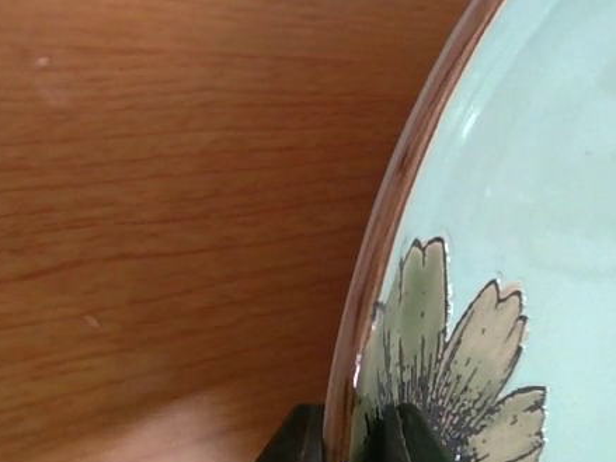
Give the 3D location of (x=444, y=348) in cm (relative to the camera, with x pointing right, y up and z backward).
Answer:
(2.6, -2.3, -10.5)

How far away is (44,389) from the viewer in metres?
0.090

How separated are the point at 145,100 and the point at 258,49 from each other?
0.076 feet

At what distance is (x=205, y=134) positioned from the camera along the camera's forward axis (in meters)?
0.099

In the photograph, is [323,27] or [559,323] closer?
[323,27]

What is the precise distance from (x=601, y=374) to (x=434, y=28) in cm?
11.1

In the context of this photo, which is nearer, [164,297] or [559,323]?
[164,297]

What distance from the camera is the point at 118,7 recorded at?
0.090 meters

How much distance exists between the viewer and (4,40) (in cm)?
8.3

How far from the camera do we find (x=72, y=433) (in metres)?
0.093

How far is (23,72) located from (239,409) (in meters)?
0.069

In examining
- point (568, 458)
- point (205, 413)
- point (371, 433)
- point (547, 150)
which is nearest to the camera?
point (371, 433)

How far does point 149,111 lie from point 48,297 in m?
0.034

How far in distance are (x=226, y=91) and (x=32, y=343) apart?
0.053 metres

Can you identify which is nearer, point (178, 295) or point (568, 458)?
point (178, 295)

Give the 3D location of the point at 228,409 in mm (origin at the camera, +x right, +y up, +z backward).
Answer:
(-15, -34, -107)

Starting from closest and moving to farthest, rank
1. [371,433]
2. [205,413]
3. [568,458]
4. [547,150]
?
1. [371,433]
2. [205,413]
3. [547,150]
4. [568,458]

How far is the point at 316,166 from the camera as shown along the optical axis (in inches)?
4.34

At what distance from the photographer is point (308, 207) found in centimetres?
11.0

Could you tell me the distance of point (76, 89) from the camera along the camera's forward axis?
0.088m

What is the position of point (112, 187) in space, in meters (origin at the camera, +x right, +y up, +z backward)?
(-0.032, 0.007, -0.092)

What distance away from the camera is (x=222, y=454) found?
4.21 inches
